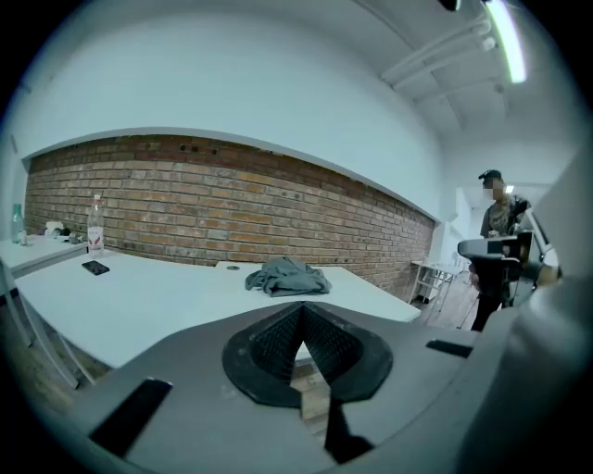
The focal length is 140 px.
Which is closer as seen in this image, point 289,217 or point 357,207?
point 289,217

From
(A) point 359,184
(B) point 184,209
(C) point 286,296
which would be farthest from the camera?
(A) point 359,184

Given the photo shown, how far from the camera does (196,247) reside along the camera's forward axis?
2.247 feet

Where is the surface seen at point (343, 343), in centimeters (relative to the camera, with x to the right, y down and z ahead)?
(2.5, 6.1, 6.5)

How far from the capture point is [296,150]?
0.70 m

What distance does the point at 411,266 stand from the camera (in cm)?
160.7

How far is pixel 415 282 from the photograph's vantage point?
148.8 centimetres

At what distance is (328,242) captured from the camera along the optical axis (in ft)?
3.31

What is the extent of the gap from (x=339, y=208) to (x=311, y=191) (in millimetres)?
259

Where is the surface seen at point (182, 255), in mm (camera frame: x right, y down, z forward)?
(-667, 118, 654)

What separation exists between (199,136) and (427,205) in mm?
2316

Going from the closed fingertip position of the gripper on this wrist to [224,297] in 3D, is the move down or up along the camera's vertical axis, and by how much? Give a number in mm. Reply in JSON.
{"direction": "down", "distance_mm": 152}

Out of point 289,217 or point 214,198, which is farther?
point 289,217

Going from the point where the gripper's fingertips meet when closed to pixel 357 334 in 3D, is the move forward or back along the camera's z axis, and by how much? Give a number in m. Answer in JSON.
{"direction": "back", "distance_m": 0.050}

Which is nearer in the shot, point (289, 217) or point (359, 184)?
point (289, 217)

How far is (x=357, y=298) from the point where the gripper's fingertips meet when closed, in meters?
0.51

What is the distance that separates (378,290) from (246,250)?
751 mm

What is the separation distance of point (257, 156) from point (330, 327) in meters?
0.90

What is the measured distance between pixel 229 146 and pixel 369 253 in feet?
4.43

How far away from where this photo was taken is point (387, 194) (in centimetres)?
122.1

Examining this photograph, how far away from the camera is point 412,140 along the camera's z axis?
115.1 cm

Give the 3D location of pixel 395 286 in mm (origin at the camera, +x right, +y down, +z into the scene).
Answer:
(1191, 639, 1483)

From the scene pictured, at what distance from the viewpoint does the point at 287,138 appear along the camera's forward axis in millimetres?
669

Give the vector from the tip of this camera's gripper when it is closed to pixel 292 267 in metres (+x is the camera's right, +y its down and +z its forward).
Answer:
(-0.036, 0.073, 0.436)

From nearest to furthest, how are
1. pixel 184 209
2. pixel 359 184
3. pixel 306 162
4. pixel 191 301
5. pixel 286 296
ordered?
pixel 191 301, pixel 286 296, pixel 184 209, pixel 306 162, pixel 359 184

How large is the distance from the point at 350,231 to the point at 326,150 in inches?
24.90

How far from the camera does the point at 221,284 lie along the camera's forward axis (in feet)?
1.58
